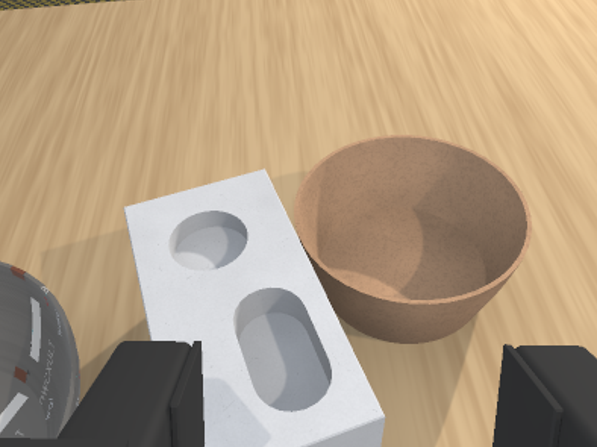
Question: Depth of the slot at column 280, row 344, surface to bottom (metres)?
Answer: 0.016m.

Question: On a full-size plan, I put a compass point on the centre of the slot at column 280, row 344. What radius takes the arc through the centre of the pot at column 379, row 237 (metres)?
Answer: 0.098m.

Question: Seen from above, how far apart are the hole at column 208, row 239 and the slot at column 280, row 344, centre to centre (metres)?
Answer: 0.054m.

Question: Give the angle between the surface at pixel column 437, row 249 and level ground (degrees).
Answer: 0°.

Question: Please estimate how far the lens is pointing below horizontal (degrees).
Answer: 47°.

